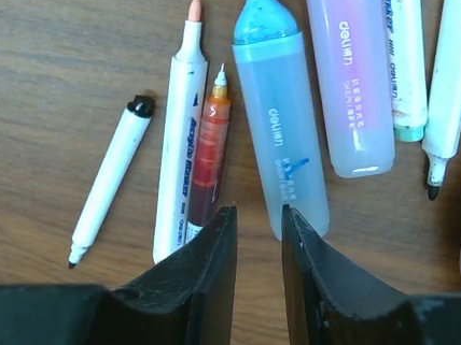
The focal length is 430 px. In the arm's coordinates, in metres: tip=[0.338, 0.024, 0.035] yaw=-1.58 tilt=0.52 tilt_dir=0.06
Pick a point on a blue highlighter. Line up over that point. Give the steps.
Blue highlighter: pixel (280, 115)
Where the gripper would land: (260, 185)
Error right in the image ~ 0.007 m
Error up in the image ~ 0.034 m
Image right, in the arm's axes = (cos(yaw), sin(yaw)) = (cos(-1.58), sin(-1.58)) = (-0.009, -1.000)
Image up, in the arm's axes = (-sin(yaw), cos(yaw)) = (1.000, -0.009)
Move = error right * image right + error up * image up = 0.007 * (-0.009, -1.000) + 0.034 * (1.000, -0.009) = (0.034, -0.007) m
New position = tip + move = (0.338, 0.024) + (0.034, -0.007) = (0.372, 0.017) m
Distance to move = sqrt(0.034**2 + (-0.007)**2) = 0.035 m
Lined up before moving (within 0.02 m)? 0.035 >= 0.02, so no
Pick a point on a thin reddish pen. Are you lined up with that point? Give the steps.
Thin reddish pen: pixel (210, 153)
Where the gripper would land: (260, 185)
Error right in the image ~ -0.019 m
Error up in the image ~ 0.018 m
Image right, in the arm's axes = (cos(yaw), sin(yaw)) = (cos(-1.58), sin(-1.58)) = (-0.009, -1.000)
Image up, in the arm's axes = (-sin(yaw), cos(yaw)) = (1.000, -0.009)
Move = error right * image right + error up * image up = -0.019 * (-0.009, -1.000) + 0.018 * (1.000, -0.009) = (0.018, 0.019) m
New position = tip + move = (0.338, 0.024) + (0.018, 0.019) = (0.356, 0.043) m
Distance to move = sqrt(0.018**2 + 0.019**2) = 0.026 m
Lined up (within 0.02 m)? 0.026 >= 0.02, so no
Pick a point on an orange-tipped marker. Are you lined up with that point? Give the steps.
Orange-tipped marker: pixel (178, 147)
Where the gripper would land: (260, 185)
Error right in the image ~ -0.031 m
Error up in the image ~ 0.020 m
Image right, in the arm's axes = (cos(yaw), sin(yaw)) = (cos(-1.58), sin(-1.58)) = (-0.009, -1.000)
Image up, in the arm's axes = (-sin(yaw), cos(yaw)) = (1.000, -0.009)
Move = error right * image right + error up * image up = -0.031 * (-0.009, -1.000) + 0.020 * (1.000, -0.009) = (0.020, 0.031) m
New position = tip + move = (0.338, 0.024) + (0.020, 0.031) = (0.358, 0.055) m
Distance to move = sqrt(0.020**2 + 0.031**2) = 0.037 m
Lined up (within 0.02 m)? 0.037 >= 0.02, so no
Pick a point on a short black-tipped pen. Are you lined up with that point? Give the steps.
Short black-tipped pen: pixel (113, 174)
Where the gripper would land: (260, 185)
Error right in the image ~ -0.059 m
Error up in the image ~ 0.006 m
Image right, in the arm's axes = (cos(yaw), sin(yaw)) = (cos(-1.58), sin(-1.58)) = (-0.009, -1.000)
Image up, in the arm's axes = (-sin(yaw), cos(yaw)) = (1.000, -0.009)
Move = error right * image right + error up * image up = -0.059 * (-0.009, -1.000) + 0.006 * (1.000, -0.009) = (0.007, 0.059) m
New position = tip + move = (0.338, 0.024) + (0.007, 0.059) = (0.345, 0.083) m
Distance to move = sqrt(0.007**2 + 0.059**2) = 0.059 m
Lined up (within 0.02 m)? 0.059 >= 0.02, so no
